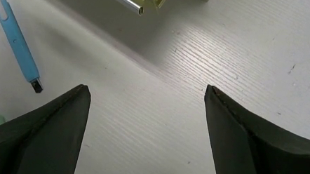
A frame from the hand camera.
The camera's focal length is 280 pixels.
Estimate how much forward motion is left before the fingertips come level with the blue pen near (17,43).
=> 162 mm
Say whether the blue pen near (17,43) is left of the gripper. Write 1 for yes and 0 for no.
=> 1
